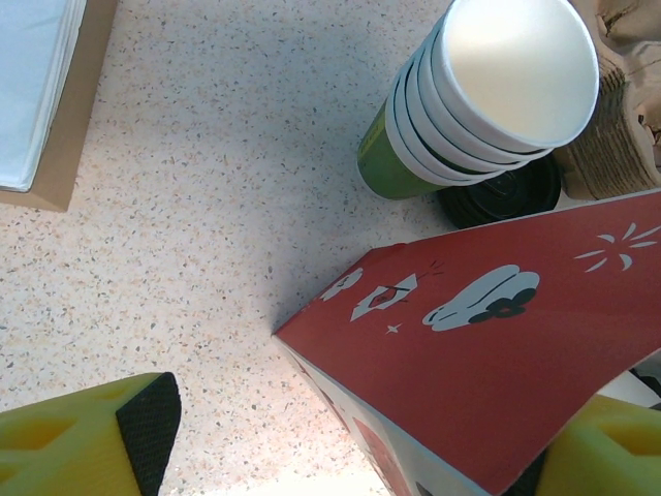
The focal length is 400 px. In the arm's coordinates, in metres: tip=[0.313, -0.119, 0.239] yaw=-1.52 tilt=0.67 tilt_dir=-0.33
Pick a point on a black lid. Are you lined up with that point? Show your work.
Black lid: at (522, 191)
Spot straight below the gripper: (253, 333)
Gap right in the picture ≈ 0.212 m
Gap up in the picture ≈ 0.115 m
Picture right, in the arm's axes = (cos(yaw), sin(yaw)) = (cos(-1.52), sin(-1.52)) = (0.051, -0.999)
Picture up, in the arm's axes = (-sin(yaw), cos(yaw)) = (0.999, 0.051)
Move = gap right × picture right + gap up × picture up = 0.212 × (0.051, -0.999) + 0.115 × (0.999, 0.051) = (0.126, -0.206) m
New position = tip + move = (0.313, -0.119) + (0.126, -0.206) = (0.439, -0.325) m
Distance to move = √(0.126² + (-0.206)²) = 0.241 m
Lined up (within 0.02 m)? 0.241 ≥ 0.02, so no
